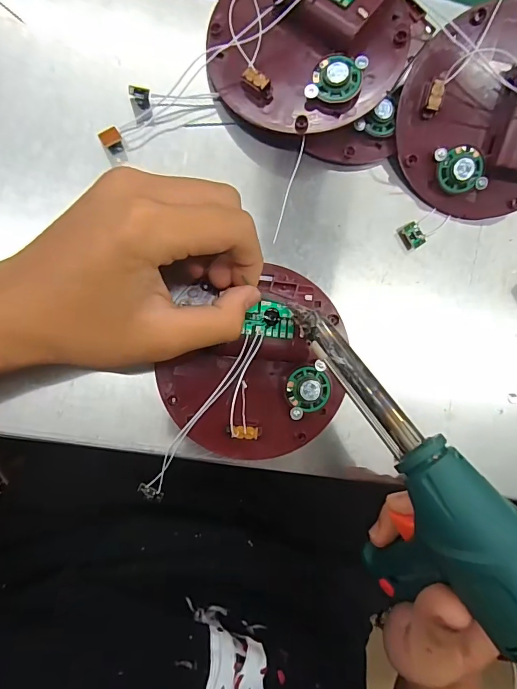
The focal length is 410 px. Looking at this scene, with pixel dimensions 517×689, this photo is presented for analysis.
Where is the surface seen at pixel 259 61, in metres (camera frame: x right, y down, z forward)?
(0.001, -0.180, 0.260)

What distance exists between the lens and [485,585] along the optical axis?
0.556 feet

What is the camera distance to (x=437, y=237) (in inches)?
11.20

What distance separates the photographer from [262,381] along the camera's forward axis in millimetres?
264

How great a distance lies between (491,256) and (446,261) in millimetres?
35

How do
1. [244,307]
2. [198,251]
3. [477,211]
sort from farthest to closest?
[477,211], [244,307], [198,251]

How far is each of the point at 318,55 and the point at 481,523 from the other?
0.270 meters

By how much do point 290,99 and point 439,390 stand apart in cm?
21.3

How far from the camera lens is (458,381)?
0.287 meters

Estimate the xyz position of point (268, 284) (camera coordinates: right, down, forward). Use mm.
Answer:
(6, -36, 245)

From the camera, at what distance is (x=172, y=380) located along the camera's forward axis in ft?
0.833

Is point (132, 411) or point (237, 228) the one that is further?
point (132, 411)

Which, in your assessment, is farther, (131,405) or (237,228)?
(131,405)

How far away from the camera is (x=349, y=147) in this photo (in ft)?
0.877

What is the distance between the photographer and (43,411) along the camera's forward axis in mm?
249

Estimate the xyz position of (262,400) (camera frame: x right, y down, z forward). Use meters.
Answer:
(0.002, 0.036, 0.263)

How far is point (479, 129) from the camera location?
26.7 centimetres

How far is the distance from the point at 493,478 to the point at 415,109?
0.817 ft

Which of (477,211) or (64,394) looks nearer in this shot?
(64,394)

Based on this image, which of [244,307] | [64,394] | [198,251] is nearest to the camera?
[198,251]

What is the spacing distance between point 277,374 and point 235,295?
2.78 inches

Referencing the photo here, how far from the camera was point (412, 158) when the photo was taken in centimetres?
27.1
